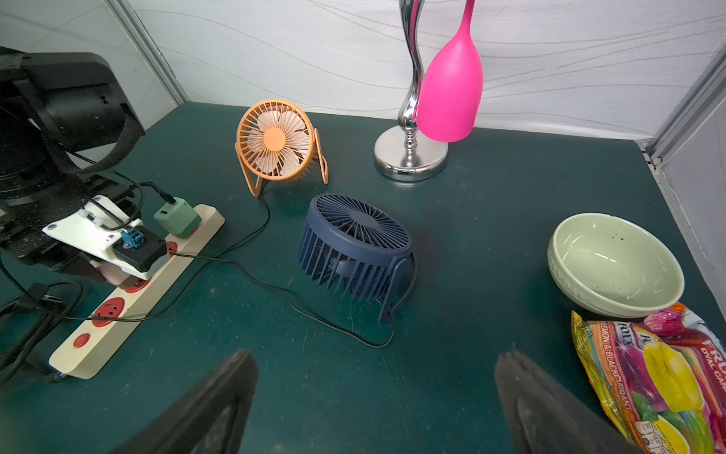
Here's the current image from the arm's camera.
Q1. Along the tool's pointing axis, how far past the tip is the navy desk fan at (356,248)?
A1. 14.9 cm

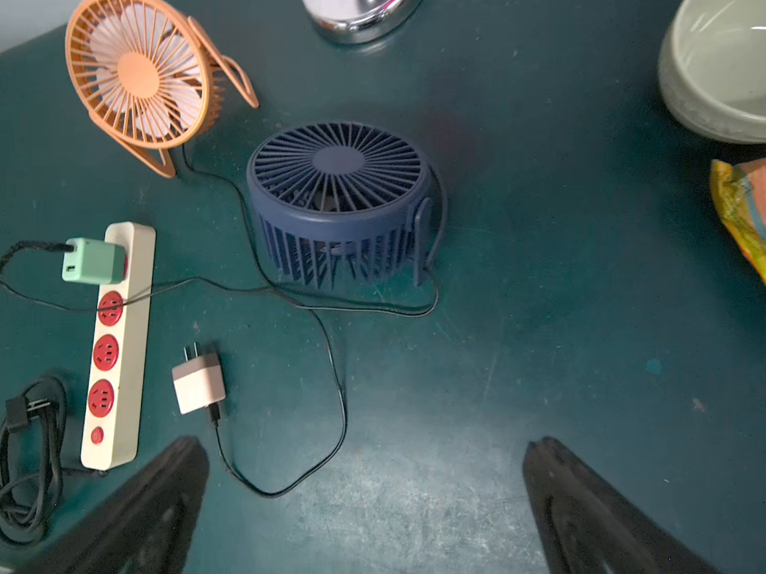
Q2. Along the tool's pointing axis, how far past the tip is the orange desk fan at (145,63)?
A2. 30.4 cm

